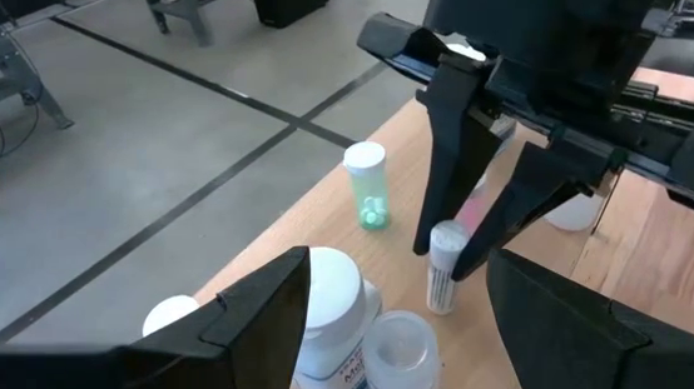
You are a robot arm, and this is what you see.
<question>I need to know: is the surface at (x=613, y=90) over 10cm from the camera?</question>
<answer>Yes</answer>
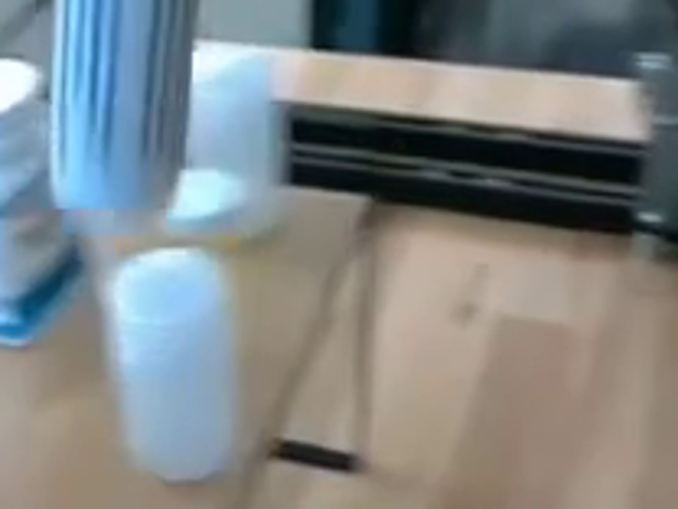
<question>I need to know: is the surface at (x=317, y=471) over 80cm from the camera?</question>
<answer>No</answer>
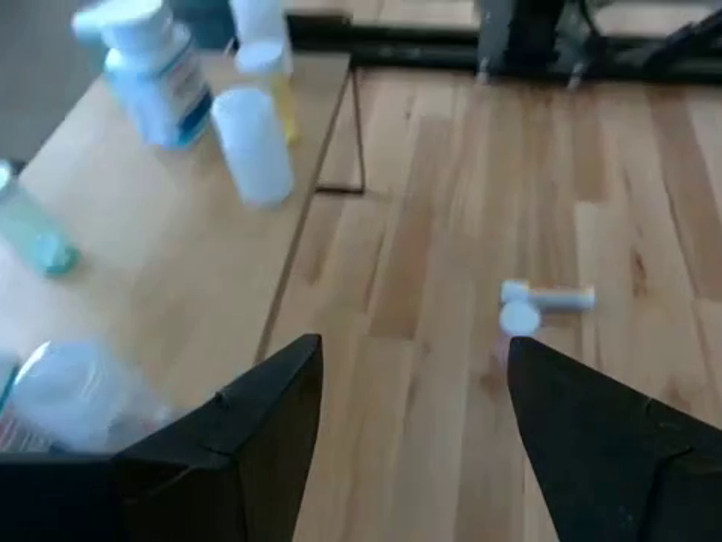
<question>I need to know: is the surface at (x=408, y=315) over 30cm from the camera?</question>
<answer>Yes</answer>
